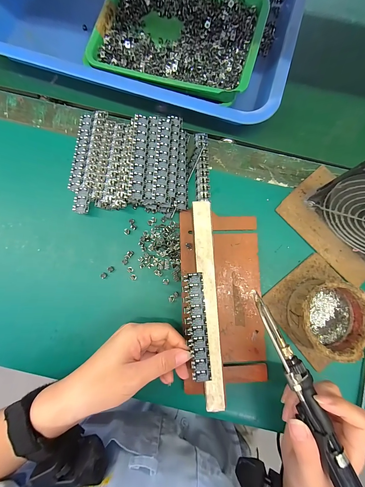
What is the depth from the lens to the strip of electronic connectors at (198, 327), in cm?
21.9
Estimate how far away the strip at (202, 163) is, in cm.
28.7
